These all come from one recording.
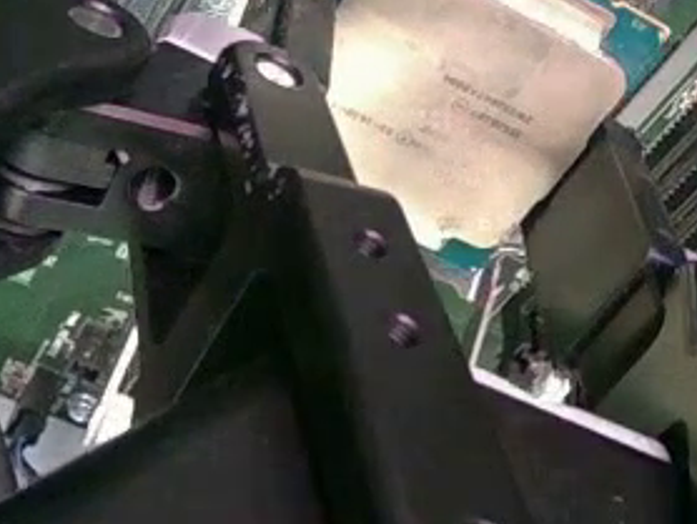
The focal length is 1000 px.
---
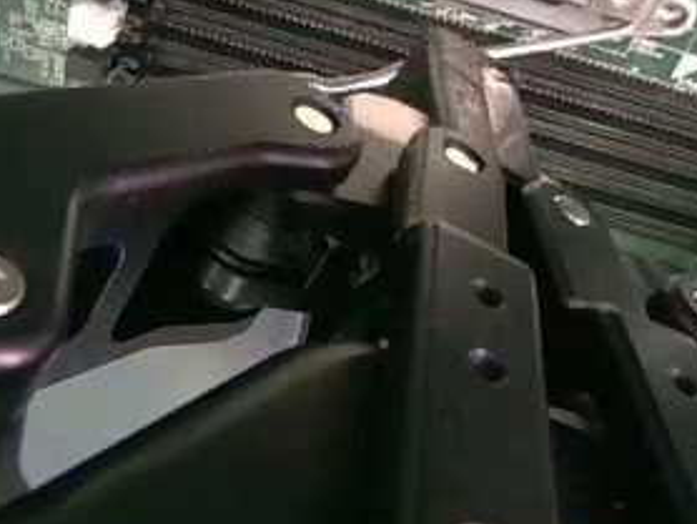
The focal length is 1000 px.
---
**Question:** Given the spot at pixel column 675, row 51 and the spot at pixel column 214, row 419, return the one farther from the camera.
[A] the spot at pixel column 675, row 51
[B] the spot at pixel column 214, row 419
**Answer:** [A]

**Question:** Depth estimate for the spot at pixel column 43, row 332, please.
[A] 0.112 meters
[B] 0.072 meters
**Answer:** [B]

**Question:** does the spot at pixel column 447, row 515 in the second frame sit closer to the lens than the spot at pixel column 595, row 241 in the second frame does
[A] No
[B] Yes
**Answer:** [B]

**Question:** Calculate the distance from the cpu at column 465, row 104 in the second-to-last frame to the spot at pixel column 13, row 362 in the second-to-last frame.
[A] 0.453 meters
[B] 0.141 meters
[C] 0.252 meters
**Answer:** [B]

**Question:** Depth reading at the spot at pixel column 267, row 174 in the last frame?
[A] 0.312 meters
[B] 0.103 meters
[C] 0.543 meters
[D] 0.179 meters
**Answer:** [B]

